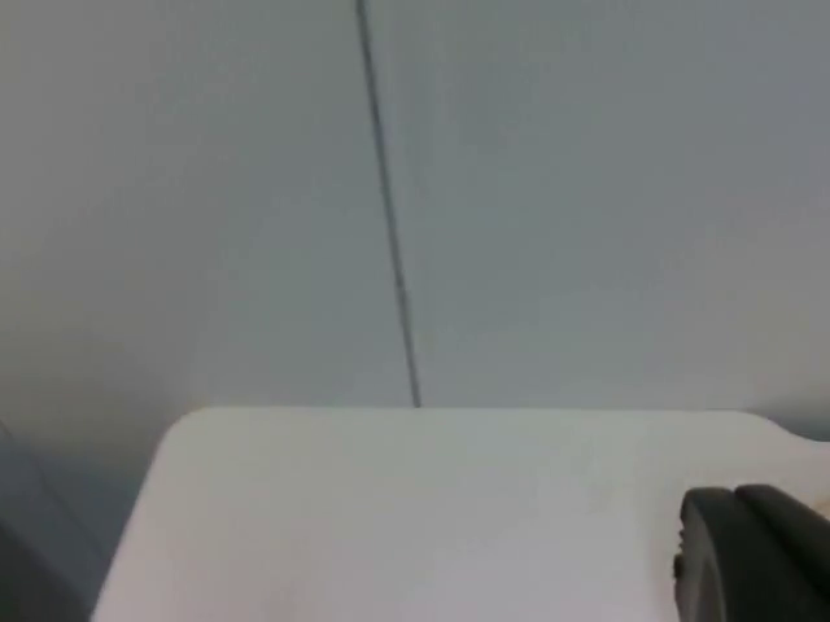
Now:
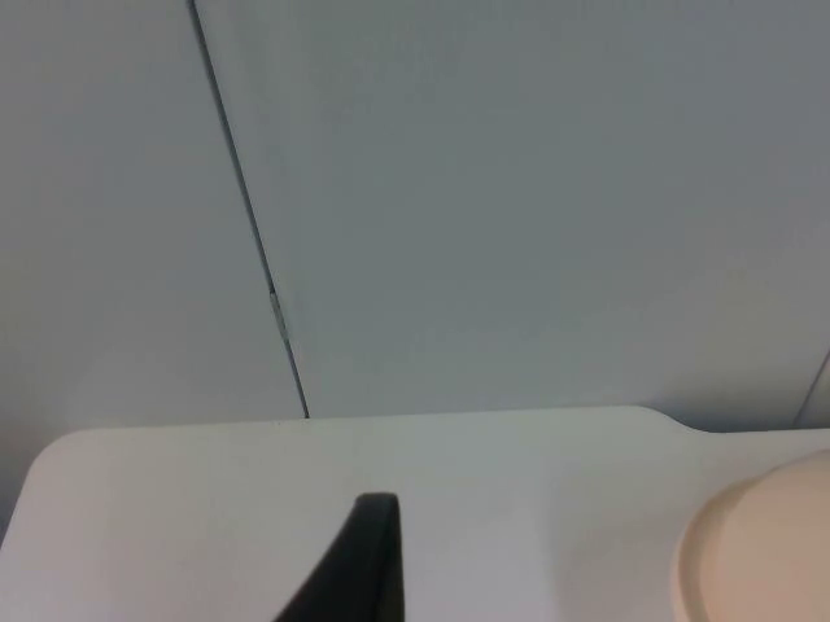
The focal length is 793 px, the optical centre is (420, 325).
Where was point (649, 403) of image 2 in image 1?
[753, 412]
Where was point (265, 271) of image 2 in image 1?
[390, 268]
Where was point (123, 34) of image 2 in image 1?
[287, 48]
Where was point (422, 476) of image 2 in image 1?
[525, 470]
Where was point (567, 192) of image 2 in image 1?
[686, 200]
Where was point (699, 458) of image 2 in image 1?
[804, 467]
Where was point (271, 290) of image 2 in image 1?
[394, 286]
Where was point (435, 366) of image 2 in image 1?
[542, 364]
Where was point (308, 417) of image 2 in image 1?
[419, 406]
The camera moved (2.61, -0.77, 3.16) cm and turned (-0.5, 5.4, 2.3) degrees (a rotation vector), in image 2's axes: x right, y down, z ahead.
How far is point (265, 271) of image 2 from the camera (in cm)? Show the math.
Match in image 1: (390, 268)
Lens distortion: small
Corrected for the turn = (390, 268) rotated by (0.5, -5.4, -2.3) degrees = (312, 263)
Disparity in x = 312 − 265 = 47 px
Pixels from centre = 312 − 420 = -108 px
Depth = (focal length × move right − pixels from centre × move ahead) ÷ disparity = (793 × 2.61 − (-108) × 3.16) ÷ 47 = (2069.73 − (-341.28)) ÷ 47 = 2411.01 ÷ 47 = 51.3 cm
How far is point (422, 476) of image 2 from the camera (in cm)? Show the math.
Match in image 1: (525, 470)
Lens distortion: small
Corrected for the turn = (525, 470) rotated by (0.5, -5.4, -2.3) degrees = (455, 459)
Disparity in x = 455 − 422 = 33 px
Pixels from centre = 455 − 420 = 35 px
Depth = (focal length × move right − pixels from centre × move ahead) ÷ disparity = (793 × 2.61 − 35 × 3.16) ÷ 33 = (2069.73 − 110.6) ÷ 33 = 1959.13 ÷ 33 = 59.4 cm
